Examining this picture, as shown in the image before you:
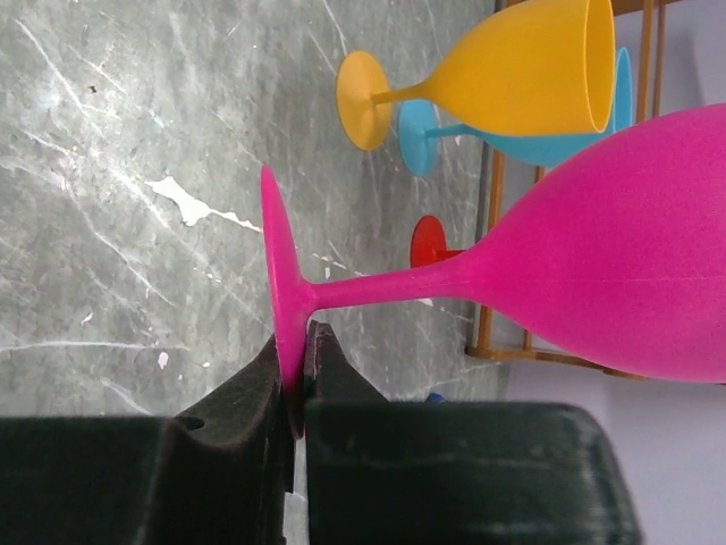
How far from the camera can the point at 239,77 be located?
11.01 inches

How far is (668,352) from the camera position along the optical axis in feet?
0.417

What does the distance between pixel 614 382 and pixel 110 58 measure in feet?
2.183

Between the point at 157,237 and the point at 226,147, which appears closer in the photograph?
the point at 157,237

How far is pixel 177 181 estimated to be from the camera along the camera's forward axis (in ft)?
0.814

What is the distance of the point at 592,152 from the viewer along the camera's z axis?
13.5 centimetres

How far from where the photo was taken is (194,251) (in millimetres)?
258

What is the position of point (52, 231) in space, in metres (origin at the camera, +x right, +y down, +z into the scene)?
(-0.132, -0.018, 0.198)

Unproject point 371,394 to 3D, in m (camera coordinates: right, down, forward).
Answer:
(0.001, 0.022, 0.090)

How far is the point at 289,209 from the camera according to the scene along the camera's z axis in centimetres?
31.9

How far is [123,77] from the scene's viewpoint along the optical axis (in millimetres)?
220

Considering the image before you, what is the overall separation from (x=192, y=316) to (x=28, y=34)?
146mm

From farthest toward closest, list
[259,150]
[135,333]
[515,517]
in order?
[259,150] > [135,333] > [515,517]

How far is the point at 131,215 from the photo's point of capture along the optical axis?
0.227 metres

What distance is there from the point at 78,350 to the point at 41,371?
0.017 meters

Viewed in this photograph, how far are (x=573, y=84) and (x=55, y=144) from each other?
10.05 inches

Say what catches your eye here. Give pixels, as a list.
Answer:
- orange glass (516, 68)

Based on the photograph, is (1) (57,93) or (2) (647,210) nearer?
(2) (647,210)
